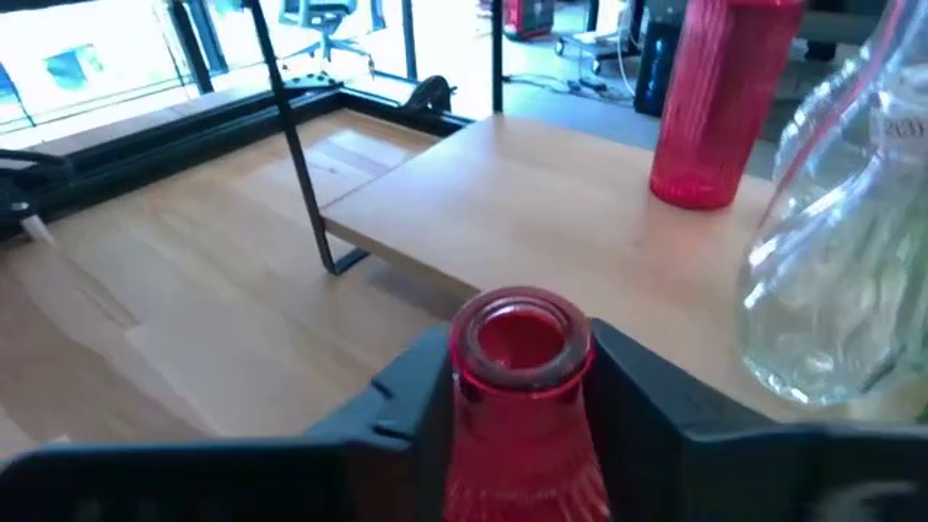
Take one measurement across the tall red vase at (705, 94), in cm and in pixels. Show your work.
Actual size ≈ 5.0 cm
Edge pixels: (671, 87), (767, 109)
Apparent size = √((767 − 671)² + (109 − 87)²) = 98 px
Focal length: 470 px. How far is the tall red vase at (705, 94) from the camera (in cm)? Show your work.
Distance from the camera = focal length × actual size / apparent size = 470 × 5.0 / 98 = 24.0 cm
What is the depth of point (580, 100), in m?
2.941
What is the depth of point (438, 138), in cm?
48.1
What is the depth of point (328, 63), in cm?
349.0
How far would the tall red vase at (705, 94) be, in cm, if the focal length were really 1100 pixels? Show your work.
Distance from the camera = focal length × actual size / apparent size = 1100 × 5.0 / 98 = 56.1 cm
